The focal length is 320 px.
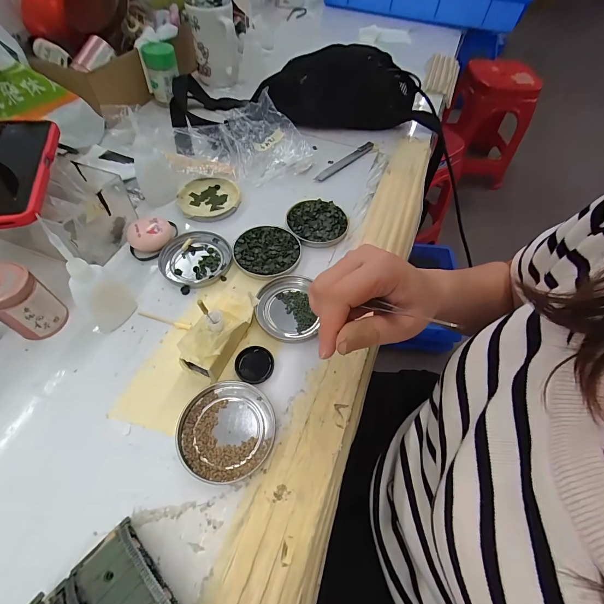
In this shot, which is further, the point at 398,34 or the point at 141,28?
the point at 398,34

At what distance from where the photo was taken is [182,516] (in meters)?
0.24

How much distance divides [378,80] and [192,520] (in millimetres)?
658

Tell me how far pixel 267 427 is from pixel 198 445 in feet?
0.19

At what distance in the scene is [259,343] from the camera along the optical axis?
32.0 cm

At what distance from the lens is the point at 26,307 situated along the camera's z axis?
28.0 cm

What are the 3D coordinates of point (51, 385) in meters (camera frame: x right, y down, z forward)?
(-0.225, 0.075, 0.286)

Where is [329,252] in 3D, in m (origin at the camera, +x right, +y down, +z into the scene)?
(0.034, -0.061, 0.388)

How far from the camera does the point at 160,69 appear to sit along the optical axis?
1.716 ft

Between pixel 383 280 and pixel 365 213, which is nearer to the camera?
pixel 383 280

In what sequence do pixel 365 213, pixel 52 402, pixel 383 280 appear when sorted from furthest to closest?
1. pixel 365 213
2. pixel 52 402
3. pixel 383 280

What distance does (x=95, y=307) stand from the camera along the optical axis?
11.54 inches

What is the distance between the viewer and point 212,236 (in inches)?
15.28

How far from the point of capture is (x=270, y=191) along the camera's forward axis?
465 millimetres

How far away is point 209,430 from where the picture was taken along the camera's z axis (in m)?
0.27

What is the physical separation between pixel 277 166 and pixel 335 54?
207 mm

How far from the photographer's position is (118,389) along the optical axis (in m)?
0.29

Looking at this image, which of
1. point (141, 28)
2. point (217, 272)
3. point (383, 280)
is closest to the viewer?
point (383, 280)

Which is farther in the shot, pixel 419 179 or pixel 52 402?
pixel 419 179

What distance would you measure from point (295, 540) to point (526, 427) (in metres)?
0.18

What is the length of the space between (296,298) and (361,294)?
15.0cm

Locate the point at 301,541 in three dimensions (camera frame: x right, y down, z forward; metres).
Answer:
(0.000, 0.175, 0.233)

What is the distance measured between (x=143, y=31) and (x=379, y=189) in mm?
463
